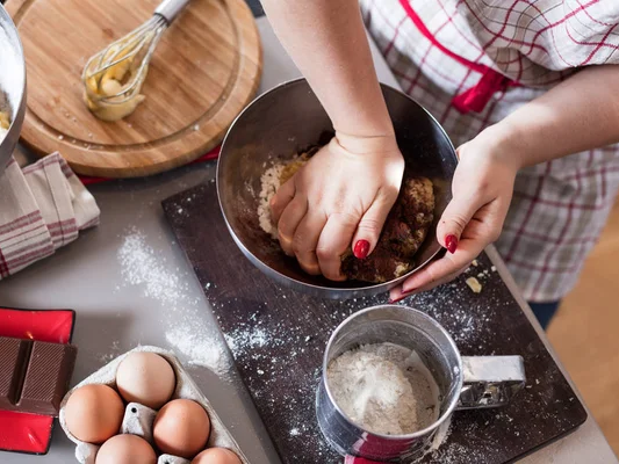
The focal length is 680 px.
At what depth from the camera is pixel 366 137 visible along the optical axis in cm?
90

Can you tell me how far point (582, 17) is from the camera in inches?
34.0

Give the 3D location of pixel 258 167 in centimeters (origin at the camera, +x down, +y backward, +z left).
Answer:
(-9, -98, 7)

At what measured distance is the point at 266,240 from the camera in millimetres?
935

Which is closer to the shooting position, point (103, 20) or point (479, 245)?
point (479, 245)

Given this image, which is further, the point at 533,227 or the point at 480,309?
the point at 533,227

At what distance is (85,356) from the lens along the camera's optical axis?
883 millimetres

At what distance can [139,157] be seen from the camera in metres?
0.99

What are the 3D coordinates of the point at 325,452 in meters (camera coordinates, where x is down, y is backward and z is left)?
(0.27, -0.83, -0.02)

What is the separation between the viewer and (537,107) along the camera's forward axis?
962 millimetres

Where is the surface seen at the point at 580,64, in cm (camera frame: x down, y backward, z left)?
(-23, -94, -38)

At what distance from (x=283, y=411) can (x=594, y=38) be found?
2.07ft

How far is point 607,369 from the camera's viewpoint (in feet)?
5.83

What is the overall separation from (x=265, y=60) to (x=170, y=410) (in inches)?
24.6

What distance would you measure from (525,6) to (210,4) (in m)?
0.50

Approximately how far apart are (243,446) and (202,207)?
34 cm

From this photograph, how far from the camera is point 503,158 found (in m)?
0.90

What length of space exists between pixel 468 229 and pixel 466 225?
0.01m

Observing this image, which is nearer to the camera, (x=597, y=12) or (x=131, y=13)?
(x=597, y=12)

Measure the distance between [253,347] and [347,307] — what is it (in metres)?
0.14

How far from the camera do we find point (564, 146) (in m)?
0.97

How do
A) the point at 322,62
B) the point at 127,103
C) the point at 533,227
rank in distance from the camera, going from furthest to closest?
the point at 533,227, the point at 127,103, the point at 322,62

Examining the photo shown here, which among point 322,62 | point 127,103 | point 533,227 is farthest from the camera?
point 533,227
